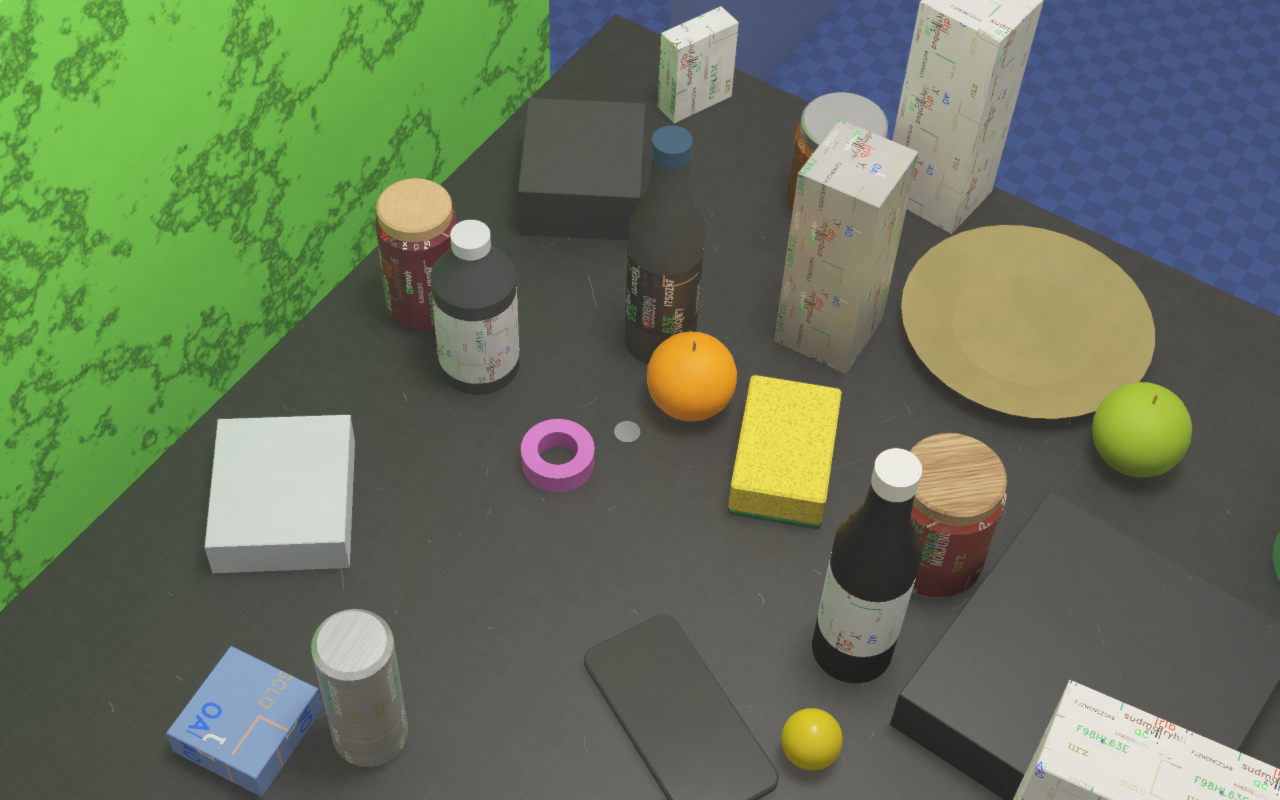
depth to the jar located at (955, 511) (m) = 1.2
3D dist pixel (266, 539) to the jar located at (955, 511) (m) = 0.5
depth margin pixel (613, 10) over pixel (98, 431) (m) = 1.5
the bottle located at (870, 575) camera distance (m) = 1.2
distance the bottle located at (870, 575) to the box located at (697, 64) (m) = 0.6
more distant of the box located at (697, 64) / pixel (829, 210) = box located at (697, 64)
